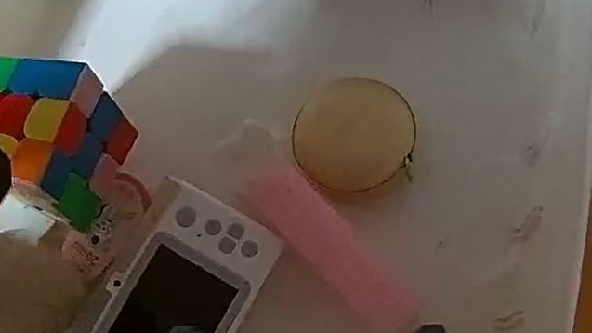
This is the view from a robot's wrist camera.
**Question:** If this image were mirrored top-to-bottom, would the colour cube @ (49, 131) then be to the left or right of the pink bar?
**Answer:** left

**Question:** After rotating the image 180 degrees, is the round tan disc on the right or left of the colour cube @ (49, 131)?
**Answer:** left

